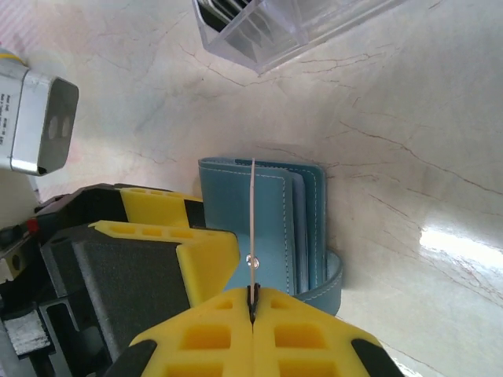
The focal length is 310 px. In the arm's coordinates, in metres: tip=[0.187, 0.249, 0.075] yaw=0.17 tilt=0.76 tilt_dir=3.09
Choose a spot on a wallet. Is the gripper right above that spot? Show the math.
Wallet: pixel (297, 266)
Where the gripper would land: (353, 233)
Error right in the picture: about -0.021 m
Error up in the picture: about -0.020 m
Picture right, in the arm's axes = (cos(yaw), sin(yaw)) = (cos(0.17), sin(0.17)) = (0.986, 0.169)
Picture up, in the arm's axes = (-sin(yaw), cos(yaw)) = (-0.169, 0.986)
Move = error right * picture right + error up * picture up = -0.021 * (0.986, 0.169) + (-0.020) * (-0.169, 0.986) = (-0.017, -0.023) m
Goal = tip + move = (0.187, 0.249) + (-0.017, -0.023) = (0.170, 0.226) m
Length of the move = sqrt((-0.017)^2 + (-0.023)^2) = 0.029 m
Lined up (within 0.02 m)? 0.029 >= 0.02, so no
